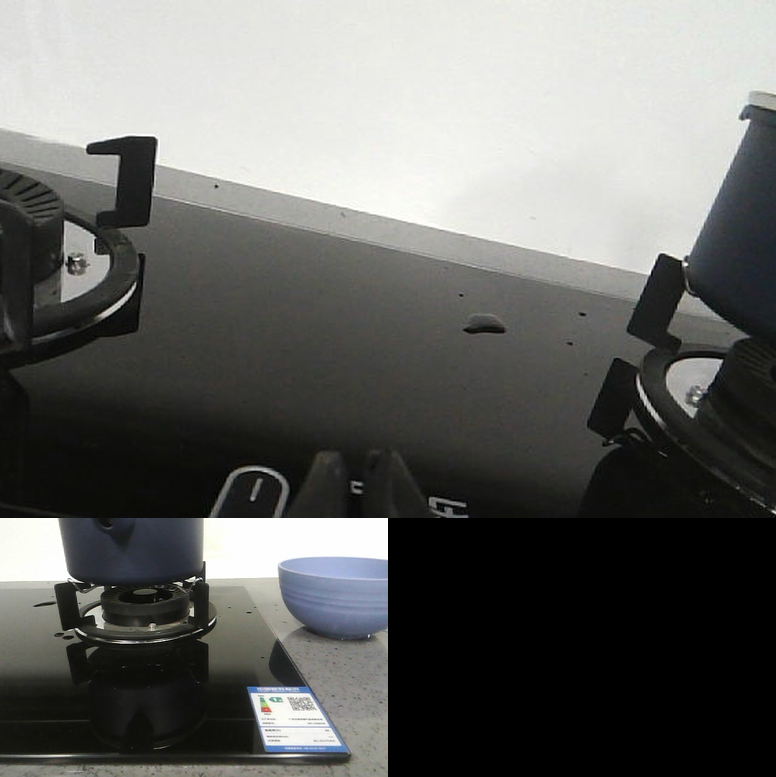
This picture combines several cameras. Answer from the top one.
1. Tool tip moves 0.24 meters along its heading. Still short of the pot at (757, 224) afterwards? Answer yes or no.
no
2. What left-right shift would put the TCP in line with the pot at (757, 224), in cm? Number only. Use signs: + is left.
-17
